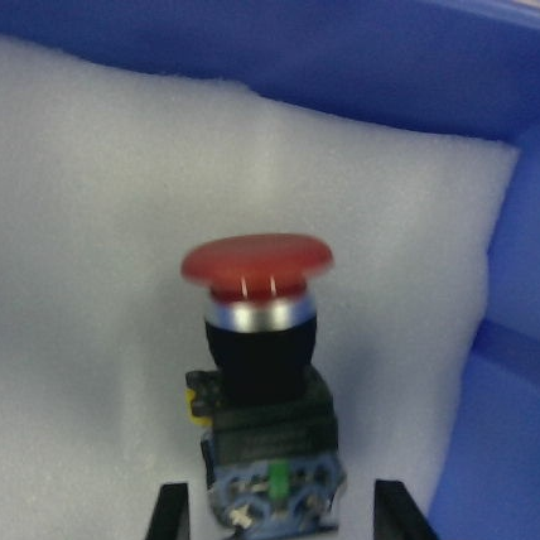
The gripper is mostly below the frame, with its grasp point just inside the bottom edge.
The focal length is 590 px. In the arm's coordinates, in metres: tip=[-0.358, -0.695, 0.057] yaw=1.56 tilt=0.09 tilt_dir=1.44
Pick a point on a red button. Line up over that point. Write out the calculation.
Red button: at (266, 265)
Spot straight below the gripper: (279, 510)
Error right in the image ≈ -0.003 m
Error up in the image ≈ 0.068 m
Image right, in the arm's axes = (cos(yaw), sin(yaw)) = (cos(1.56), sin(1.56)) = (0.011, 1.000)
Image up, in the arm's axes = (-sin(yaw), cos(yaw)) = (-1.000, 0.011)
Move = error right * image right + error up * image up = -0.003 * (0.011, 1.000) + 0.068 * (-1.000, 0.011) = (-0.068, -0.002) m
Target = tip + move = (-0.358, -0.695) + (-0.068, -0.002) = (-0.426, -0.697) m
Distance to move = sqrt((-0.068)^2 + (-0.002)^2) = 0.068 m
Lined up before the move (within 0.02 m)? 0.068 >= 0.02, so no
